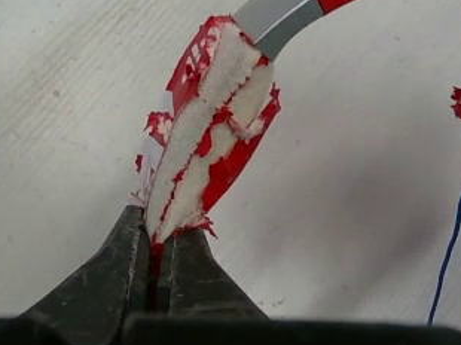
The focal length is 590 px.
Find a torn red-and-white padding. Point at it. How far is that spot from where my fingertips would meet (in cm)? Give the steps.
Where the fingertips would meet: pixel (165, 223), depth ≈ 14.9 cm
Torn red-and-white padding: pixel (213, 121), depth ≈ 11.4 cm
Forward = object depth - fingertip depth = 11.4 - 14.9 = -3.5 cm
Right of the fingertips ≈ 1.1 cm
Down from the fingertips ≈ -2.4 cm
Straight-line distance = √(forward² + right² + down²) = √((-3.5)² + 1.1² + (-2.4)²) = 4.4 cm
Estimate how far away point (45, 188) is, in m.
0.249
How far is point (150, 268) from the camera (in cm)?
10.5
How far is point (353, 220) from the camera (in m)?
0.276
